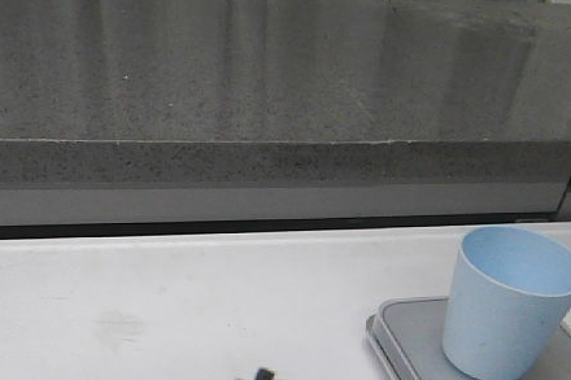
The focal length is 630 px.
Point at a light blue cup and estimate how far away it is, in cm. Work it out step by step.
Position in the image: (508, 339)
Opposite edges: (467, 374), (537, 233)
Size in pixels = √((537 − 467)² + (374 − 233)²) = 157 px
True size ≈ 10.0 cm
Depth = focal length × true size ÷ size in pixels = 630 × 10.0 ÷ 157 = 40.1 cm
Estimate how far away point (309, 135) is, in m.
0.576
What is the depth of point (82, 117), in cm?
56.8
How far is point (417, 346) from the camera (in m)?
0.441
